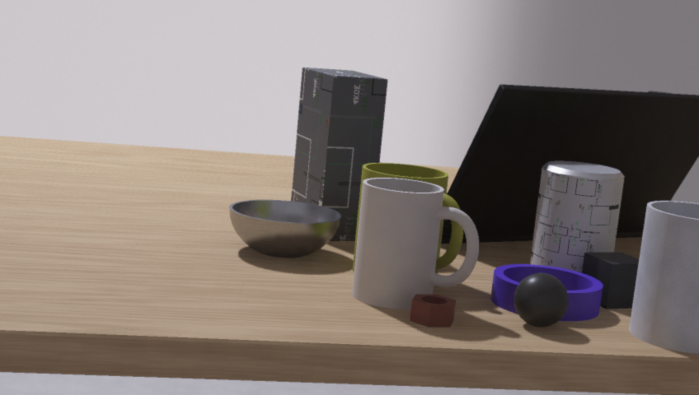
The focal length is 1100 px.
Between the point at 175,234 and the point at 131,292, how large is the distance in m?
0.216

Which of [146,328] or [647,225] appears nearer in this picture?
[146,328]

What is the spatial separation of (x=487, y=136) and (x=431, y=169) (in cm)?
8.6

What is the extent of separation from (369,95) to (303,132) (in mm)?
93

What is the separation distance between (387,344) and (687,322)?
9.24 inches

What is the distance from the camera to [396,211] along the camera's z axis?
0.872m

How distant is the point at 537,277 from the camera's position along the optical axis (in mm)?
863

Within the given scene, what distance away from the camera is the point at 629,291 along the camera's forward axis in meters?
0.953

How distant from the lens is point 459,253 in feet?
3.628

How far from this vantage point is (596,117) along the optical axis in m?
1.106

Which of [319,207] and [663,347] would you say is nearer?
[663,347]

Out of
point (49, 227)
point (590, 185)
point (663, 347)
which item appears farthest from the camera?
point (49, 227)

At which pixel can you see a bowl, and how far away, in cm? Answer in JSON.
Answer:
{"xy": [282, 233], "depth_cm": 98.7}

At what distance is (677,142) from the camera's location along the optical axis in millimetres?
1188

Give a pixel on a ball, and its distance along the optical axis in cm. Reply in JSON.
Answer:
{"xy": [541, 299], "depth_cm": 85.1}

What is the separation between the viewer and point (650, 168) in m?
1.200

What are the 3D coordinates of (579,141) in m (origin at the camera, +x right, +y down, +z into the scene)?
(0.234, -0.057, 1.121)

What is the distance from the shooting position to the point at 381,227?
2.881ft

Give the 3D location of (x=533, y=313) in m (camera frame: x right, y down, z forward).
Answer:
(0.143, 0.090, 0.855)
